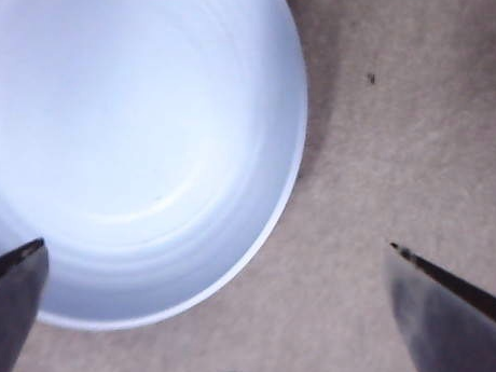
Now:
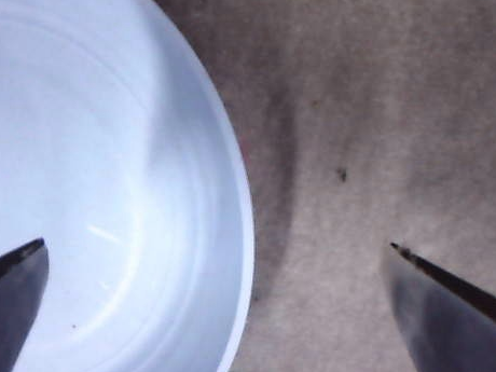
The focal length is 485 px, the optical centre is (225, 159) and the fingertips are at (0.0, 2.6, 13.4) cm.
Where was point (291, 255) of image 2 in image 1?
[329, 141]
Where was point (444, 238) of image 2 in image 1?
[446, 126]
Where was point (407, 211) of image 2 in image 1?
[419, 106]
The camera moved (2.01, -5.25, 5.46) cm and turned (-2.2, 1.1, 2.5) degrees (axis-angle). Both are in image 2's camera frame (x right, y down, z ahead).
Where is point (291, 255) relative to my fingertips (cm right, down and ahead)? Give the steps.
Same point in image 1: (329, 141)
Lens distortion: small
Without the rotation = (329, 141) rotated by (2.2, -1.1, -2.5) degrees = (318, 118)
Shift in y = 118 − 255 = -137 px
Pixels from centre = 118 − 159 = -41 px
Depth = (focal length × move down − pixels from centre × move ahead) / shift = (485 × (-5.25) − (-41) × 5.46) / (-137) = (-2546.25 − (-223.86)) / (-137) = -2322.39 / (-137) = 17.0 cm
Right of the camera = (x − centre x) × depth / focal length = (291 − 225) × 17.0 / 485 = 2.3 cm
Down from the camera = (y − centre y) × depth / focal length = (255 − 159) × 17.0 / 485 = 3.4 cm
Offset = (right, down, depth) − fingertips = (2.3, 3.4, 17.0) − (0.0, 2.6, 13.4) = (2.3, 0.8, 3.6) cm
Between the fingers? no
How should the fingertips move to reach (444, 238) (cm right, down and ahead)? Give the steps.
Same point in image 1: (446, 126)
Lens distortion: small
Without the rotation = (446, 126) rotated by (2.2, -1.1, -2.5) degrees = (434, 98)
Shift in y = 98 − 238 = -140 px
Pixels from centre = 98 − 159 = -61 px
Depth = (focal length × move down − pixels from centre × move ahead) / shift = (485 × (-5.25) − (-61) × 5.46) / (-140) = (-2546.25 − (-333.06)) / (-140) = -2213.19 / (-140) = 15.8 cm
Right of the camera = (x − centre x) × depth / focal length = (444 − 225) × 15.8 / 485 = 7.1 cm
Down from the camera = (y − centre y) × depth / focal length = (238 − 159) × 15.8 / 485 = 2.6 cm
Offset = (right, down, depth) − fingertips = (7.1, 2.6, 15.8) − (0.0, 2.6, 13.4) = (7.1, 0.0, 2.4) cm
Between the fingers? no
